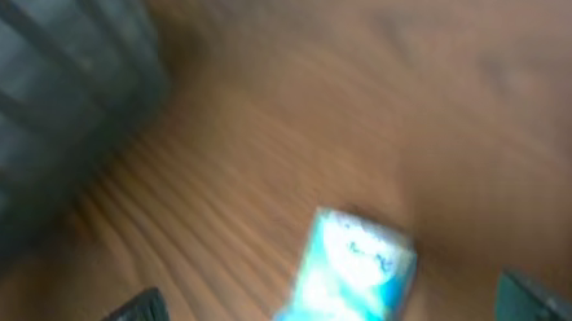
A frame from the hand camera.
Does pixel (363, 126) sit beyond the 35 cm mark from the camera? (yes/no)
No
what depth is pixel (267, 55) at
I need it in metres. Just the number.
0.331
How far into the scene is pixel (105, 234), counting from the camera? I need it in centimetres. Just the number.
29.0
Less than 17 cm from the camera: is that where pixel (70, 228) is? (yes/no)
No
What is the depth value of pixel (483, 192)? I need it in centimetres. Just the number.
23.5
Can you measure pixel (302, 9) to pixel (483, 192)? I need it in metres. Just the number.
0.206
